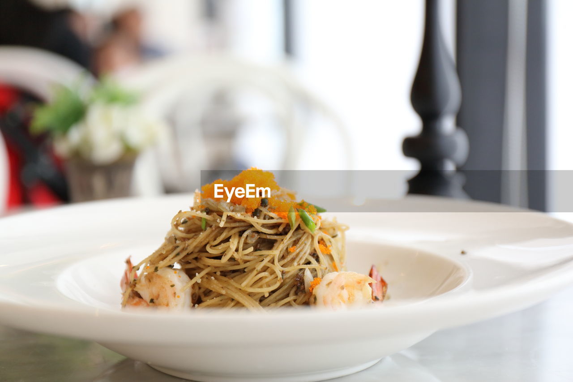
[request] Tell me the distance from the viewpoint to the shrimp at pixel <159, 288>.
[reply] The depth is 403 millimetres.
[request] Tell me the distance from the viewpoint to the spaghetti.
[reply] The depth is 434 millimetres.
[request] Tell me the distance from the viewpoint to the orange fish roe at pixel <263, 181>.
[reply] The depth is 428 millimetres.
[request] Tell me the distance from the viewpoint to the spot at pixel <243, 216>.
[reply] The depth is 431 millimetres.
